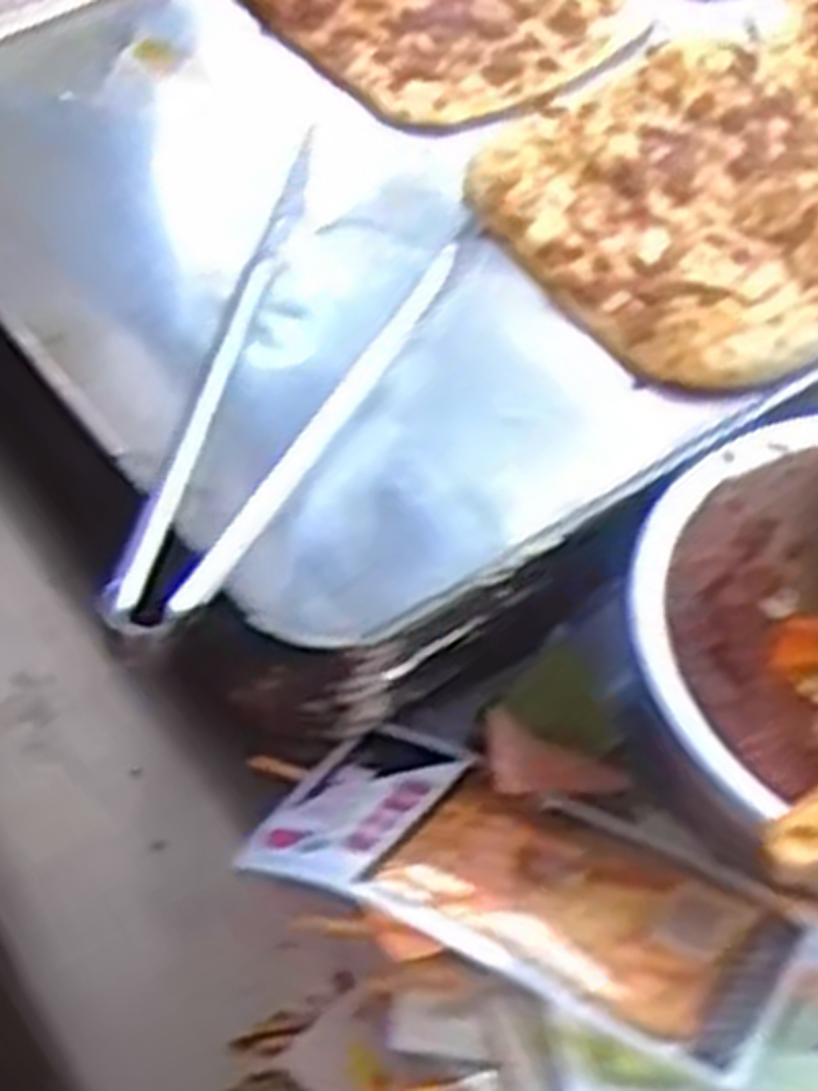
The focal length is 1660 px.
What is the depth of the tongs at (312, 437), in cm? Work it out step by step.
Opposite edges: (471, 217), (112, 628)
Physical size ≈ 21.1 cm
Size in pixels = √((471 − 112)² + (628 − 217)²) = 546 px
Distance = focal length × physical size ÷ size in pixels = 1660 × 21.1 ÷ 546 = 64.2 cm
